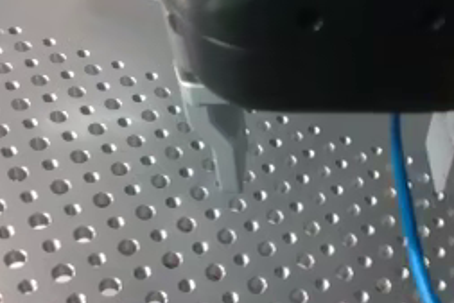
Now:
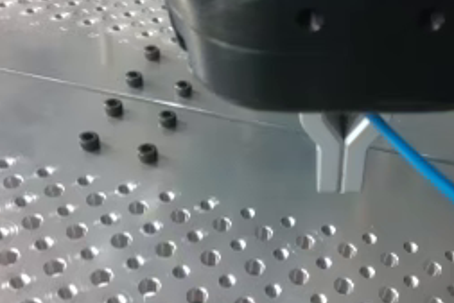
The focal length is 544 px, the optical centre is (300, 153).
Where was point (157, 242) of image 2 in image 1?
out of view
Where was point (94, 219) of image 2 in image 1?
out of view
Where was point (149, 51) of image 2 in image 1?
out of view
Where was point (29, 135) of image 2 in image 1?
out of view
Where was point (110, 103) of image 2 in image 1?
out of view
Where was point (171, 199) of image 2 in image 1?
out of view
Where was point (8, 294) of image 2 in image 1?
out of view
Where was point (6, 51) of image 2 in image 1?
out of view
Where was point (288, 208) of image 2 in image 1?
out of view
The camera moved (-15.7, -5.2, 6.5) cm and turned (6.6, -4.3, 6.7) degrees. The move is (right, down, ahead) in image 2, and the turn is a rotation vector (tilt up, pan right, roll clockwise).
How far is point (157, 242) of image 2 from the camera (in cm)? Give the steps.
Match in image 1: out of view, so can't triangulate
Estimated depth ≈ 24.2 cm
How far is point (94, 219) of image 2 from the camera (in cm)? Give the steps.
Match in image 1: out of view, so can't triangulate
Estimated depth ≈ 24.7 cm
